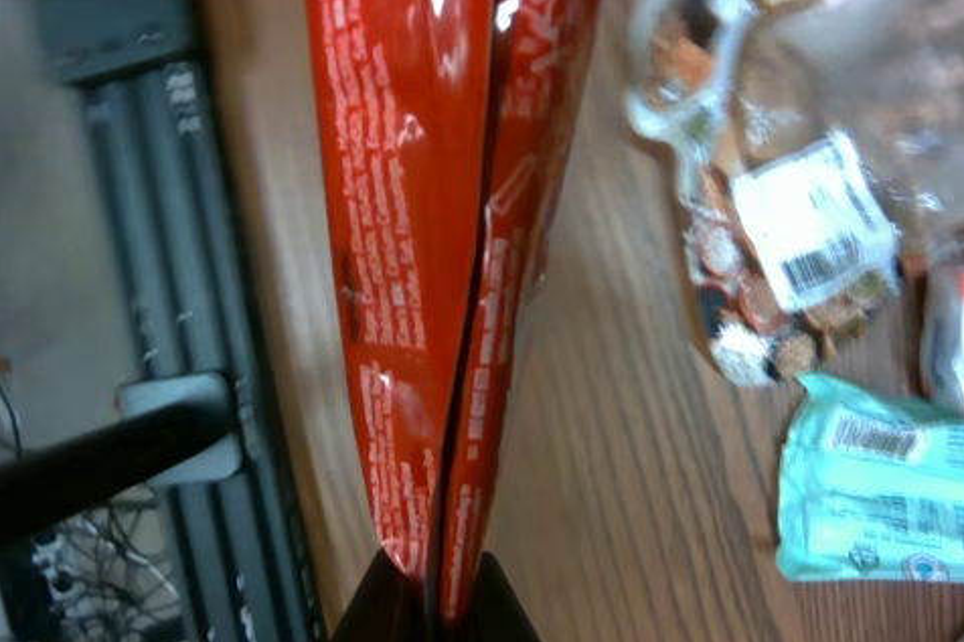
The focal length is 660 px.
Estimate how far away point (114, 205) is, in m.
0.286
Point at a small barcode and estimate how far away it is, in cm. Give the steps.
Pixel: (819, 266)
Edges: (789, 279), (859, 247)
Span in pixels = √((859 - 789)² + (279 - 247)²) = 77 px
Real span ≈ 2.4 cm
Distance from the camera = focal length · real span / span in pixels = 660 · 2.4 / 77 = 20.6 cm
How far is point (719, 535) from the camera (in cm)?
26.5
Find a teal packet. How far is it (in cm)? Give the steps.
Pixel: (930, 497)
Edges: (934, 580), (956, 413)
Span in pixels = √((956 - 934)² + (580 - 413)²) = 168 px
Real span ≈ 5.7 cm
Distance from the camera = focal length · real span / span in pixels = 660 · 5.7 / 168 = 22.4 cm
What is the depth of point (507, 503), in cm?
28.2
